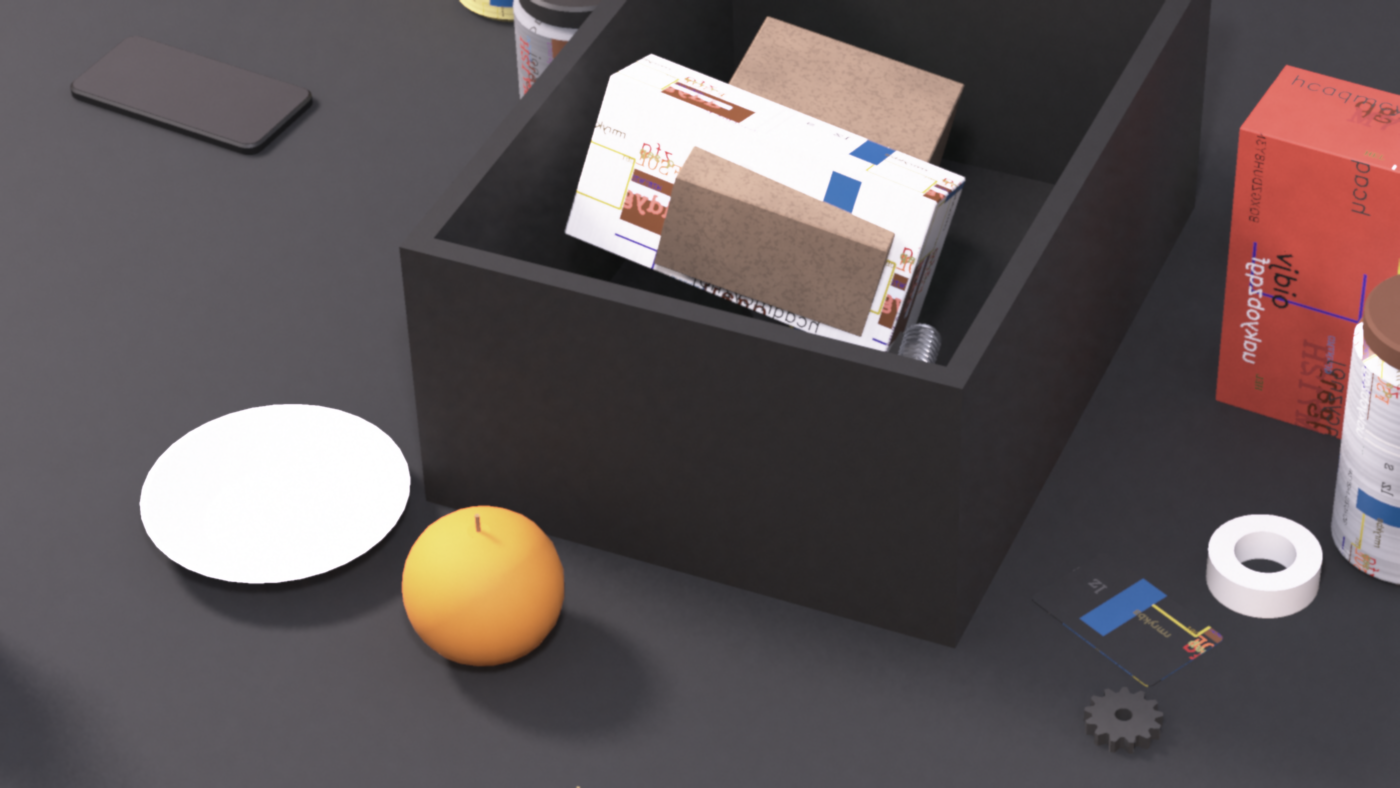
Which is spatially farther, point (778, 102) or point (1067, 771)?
point (778, 102)

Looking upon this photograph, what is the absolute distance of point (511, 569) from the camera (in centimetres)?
167.6

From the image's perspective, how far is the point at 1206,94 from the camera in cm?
208.7

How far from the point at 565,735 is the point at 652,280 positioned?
36.2 centimetres

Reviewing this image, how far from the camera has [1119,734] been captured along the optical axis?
5.449ft

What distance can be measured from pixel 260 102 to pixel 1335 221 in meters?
0.693

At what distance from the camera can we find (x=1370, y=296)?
5.536 ft

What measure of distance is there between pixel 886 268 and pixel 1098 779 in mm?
286

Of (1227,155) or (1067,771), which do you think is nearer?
(1067,771)

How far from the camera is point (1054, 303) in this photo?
5.707 feet

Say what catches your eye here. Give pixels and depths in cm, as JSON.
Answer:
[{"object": "plate", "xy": [275, 493], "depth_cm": 182.1}, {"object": "box", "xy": [784, 223], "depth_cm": 173.5}]

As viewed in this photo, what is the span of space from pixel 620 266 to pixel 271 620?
1.099ft

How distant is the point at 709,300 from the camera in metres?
1.940

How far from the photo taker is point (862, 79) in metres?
1.844

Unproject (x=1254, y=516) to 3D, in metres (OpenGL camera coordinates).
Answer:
(0.286, -0.063, -1.763)

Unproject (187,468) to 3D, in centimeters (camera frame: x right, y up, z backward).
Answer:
(-27.3, -4.0, -182.2)

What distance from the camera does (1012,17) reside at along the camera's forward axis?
1955mm
